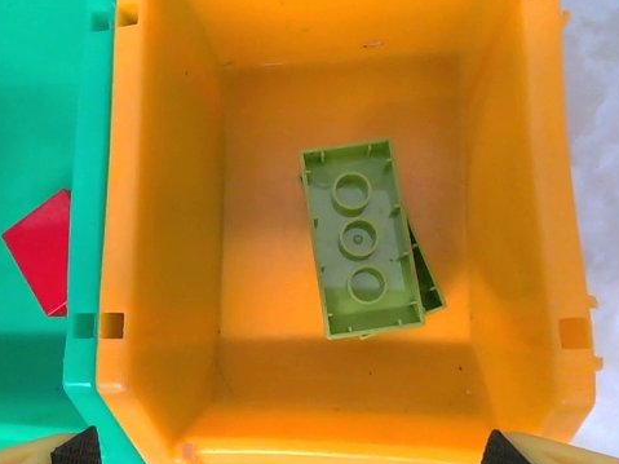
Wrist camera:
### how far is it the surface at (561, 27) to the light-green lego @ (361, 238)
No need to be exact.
~3 inches

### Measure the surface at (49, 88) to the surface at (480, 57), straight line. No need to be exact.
~7 inches

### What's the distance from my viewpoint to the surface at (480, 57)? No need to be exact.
~7 inches

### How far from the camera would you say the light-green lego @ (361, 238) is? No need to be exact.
~7 inches

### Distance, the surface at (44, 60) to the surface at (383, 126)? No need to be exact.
~6 inches

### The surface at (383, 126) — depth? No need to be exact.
~8 inches

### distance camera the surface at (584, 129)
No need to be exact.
~8 inches

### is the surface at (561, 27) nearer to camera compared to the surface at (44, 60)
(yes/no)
yes

